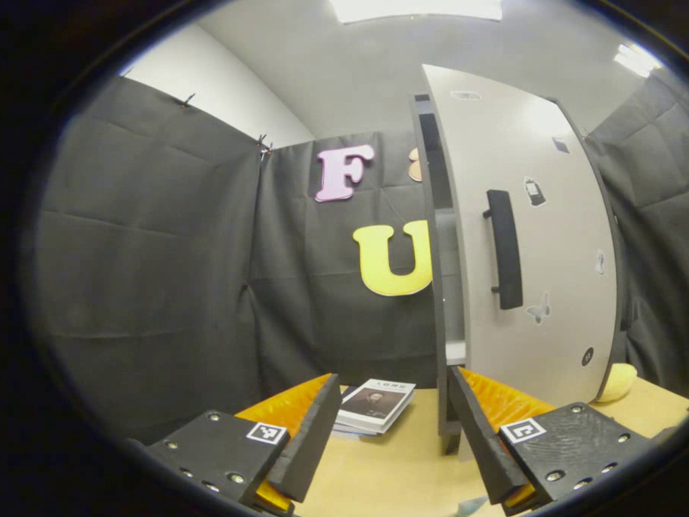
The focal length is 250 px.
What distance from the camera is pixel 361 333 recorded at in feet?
3.14

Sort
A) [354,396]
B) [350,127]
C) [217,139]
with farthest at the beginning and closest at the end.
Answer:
1. [350,127]
2. [217,139]
3. [354,396]

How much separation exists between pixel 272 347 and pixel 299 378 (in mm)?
206

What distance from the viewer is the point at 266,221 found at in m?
1.11

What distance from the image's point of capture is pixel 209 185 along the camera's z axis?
2.945 ft

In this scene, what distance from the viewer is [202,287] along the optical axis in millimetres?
831

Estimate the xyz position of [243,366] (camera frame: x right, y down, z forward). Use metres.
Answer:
(-0.472, 0.532, 0.912)

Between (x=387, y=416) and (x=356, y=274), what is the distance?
627 mm

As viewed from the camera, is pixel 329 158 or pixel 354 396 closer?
pixel 354 396

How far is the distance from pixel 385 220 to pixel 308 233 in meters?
0.35

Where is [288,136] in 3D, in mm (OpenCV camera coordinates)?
(-620, -1370, 2117)

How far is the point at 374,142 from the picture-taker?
3.621 feet

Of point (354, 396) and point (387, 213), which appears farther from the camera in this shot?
point (387, 213)

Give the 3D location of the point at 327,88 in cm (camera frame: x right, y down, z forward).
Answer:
(-28.1, -189.1, 184.9)

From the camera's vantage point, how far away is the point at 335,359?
974 millimetres

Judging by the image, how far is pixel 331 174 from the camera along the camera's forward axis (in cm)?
111.0

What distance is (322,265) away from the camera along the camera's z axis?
1031 millimetres

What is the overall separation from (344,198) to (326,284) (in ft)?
1.45

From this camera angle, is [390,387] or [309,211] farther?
[309,211]

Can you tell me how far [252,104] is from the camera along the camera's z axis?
1531mm

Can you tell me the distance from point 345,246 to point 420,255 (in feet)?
1.03

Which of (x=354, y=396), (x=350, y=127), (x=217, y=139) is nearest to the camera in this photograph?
(x=354, y=396)

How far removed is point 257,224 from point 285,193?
21.7 cm
